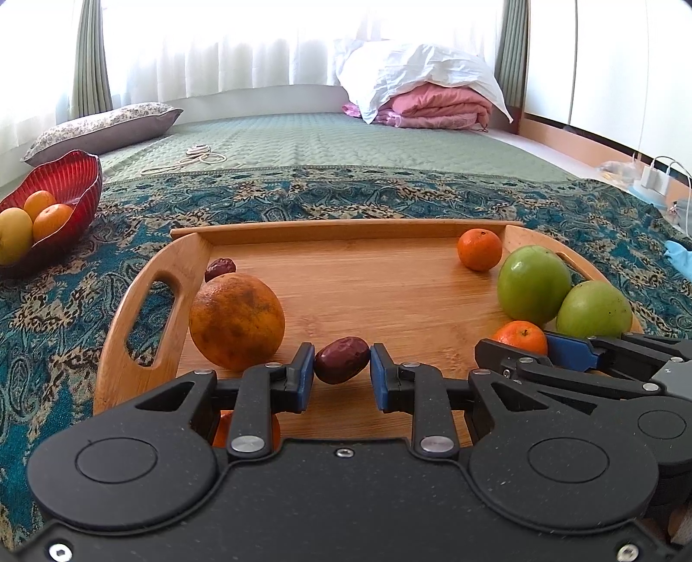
Q1. Kindly provide the distance between pixel (333, 104) and pixel (326, 266). Use cm.
A1. Approximately 145.0cm

Q2. Kindly provide the distance between pixel (401, 445) and pixel (125, 301). Use cm.
A2. Approximately 17.8cm

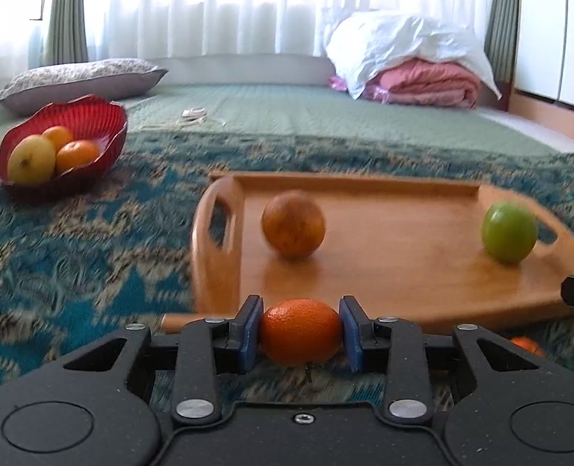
Q3. Kindly provide the distance between pixel (531, 37) and pixel (45, 150). Use cm.
A3. Approximately 190.1cm

Q4. Kindly provide the distance between pixel (309, 53) and pixel (163, 21). Use cm.
A4. Approximately 72.2cm

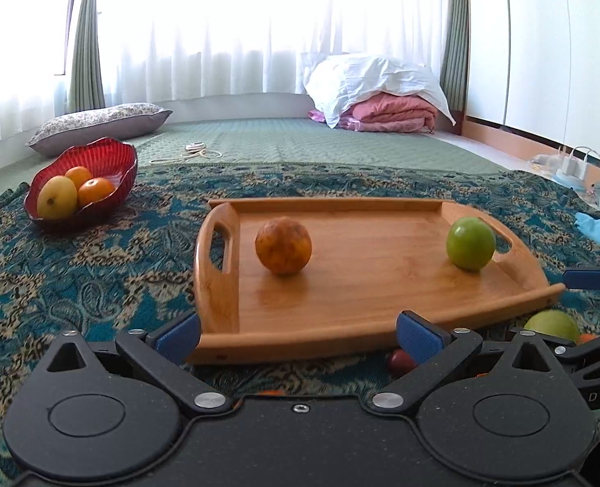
Q5. Kindly provide the distance between pixel (384, 57) and pixel (503, 379). Use cm.
A5. Approximately 163.1cm

Q6. Kindly provide the distance between pixel (288, 199) and pixel (484, 336). Use cm.
A6. Approximately 29.1cm

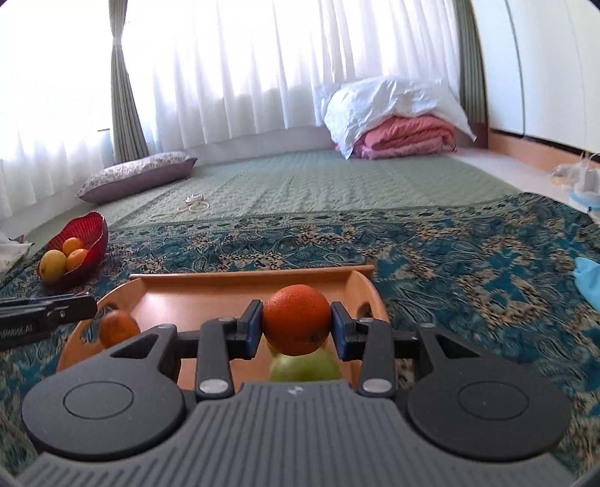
Q7. Kindly provide the distance between pixel (390, 162) and pixel (247, 94). Use cm.
A7. Approximately 95.3cm

Q8. Kindly provide the distance between pixel (170, 106) and pixel (268, 18). Use cm.
A8. Approximately 83.2cm

